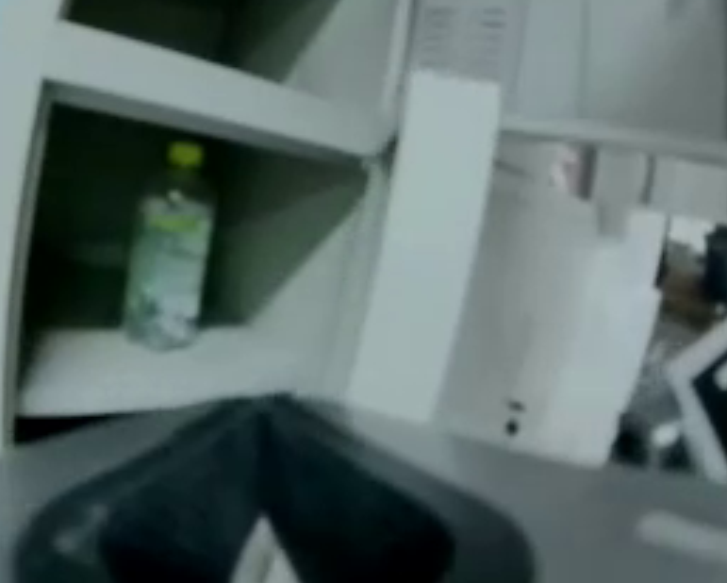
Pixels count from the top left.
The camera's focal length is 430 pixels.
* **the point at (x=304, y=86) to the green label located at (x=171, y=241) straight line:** 22.5 centimeters
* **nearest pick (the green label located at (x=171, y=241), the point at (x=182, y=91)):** The point at (x=182, y=91)
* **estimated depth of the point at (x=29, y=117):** 14.6 centimeters
